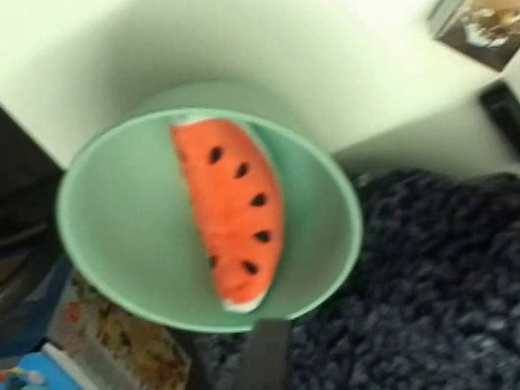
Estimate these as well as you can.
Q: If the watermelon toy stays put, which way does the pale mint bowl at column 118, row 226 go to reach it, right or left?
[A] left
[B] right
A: B
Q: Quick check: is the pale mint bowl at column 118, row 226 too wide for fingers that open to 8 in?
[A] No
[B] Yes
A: A
